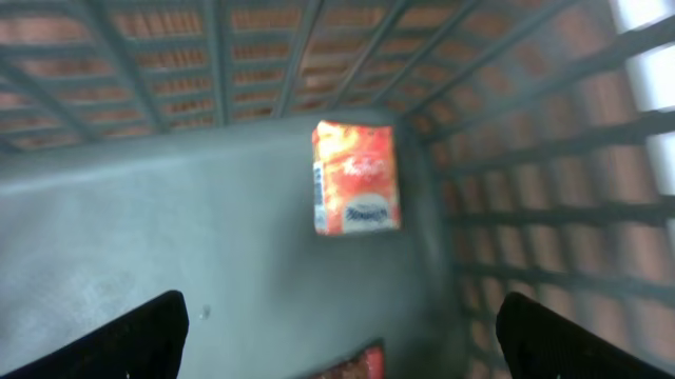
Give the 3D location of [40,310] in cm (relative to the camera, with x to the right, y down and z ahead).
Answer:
(-16.9, 6.8, 19.2)

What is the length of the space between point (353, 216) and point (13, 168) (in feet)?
0.650

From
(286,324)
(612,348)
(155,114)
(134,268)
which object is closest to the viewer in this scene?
(612,348)

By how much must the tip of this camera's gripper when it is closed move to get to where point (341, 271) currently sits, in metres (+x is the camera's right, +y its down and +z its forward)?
(0.002, 0.024, 0.151)

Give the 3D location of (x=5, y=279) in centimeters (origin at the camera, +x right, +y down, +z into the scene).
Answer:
(-18.6, 5.0, 18.9)

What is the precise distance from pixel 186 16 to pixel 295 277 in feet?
0.559

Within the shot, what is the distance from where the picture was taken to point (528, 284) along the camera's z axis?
8.01 inches

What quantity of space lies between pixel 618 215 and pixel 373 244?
14.6cm

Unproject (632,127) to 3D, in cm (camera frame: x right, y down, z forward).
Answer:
(12.0, -2.6, 13.9)

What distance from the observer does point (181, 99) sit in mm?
176

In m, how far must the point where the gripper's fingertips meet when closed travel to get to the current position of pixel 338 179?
0.136

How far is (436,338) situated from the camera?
0.260 meters

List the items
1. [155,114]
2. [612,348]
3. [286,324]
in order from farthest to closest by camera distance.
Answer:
[286,324], [155,114], [612,348]

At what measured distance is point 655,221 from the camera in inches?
5.55

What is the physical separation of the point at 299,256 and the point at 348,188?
0.059 m

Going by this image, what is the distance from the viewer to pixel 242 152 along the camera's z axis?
231 millimetres

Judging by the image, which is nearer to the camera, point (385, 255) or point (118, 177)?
point (118, 177)

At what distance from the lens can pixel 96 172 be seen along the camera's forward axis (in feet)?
0.674

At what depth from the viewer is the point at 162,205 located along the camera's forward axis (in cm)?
21.6

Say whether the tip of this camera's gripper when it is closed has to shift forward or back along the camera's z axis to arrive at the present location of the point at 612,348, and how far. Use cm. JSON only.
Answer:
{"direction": "back", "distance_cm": 3.2}

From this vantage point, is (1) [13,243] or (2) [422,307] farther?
(2) [422,307]

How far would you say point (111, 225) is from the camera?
0.207 metres

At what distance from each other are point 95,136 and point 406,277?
223 mm

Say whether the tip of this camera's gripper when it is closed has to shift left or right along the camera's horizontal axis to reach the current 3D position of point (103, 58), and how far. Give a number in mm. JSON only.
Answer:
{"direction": "left", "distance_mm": 89}

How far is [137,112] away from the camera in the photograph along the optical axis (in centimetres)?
17.7

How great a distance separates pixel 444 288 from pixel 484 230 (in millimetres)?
64

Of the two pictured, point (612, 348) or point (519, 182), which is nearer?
point (612, 348)
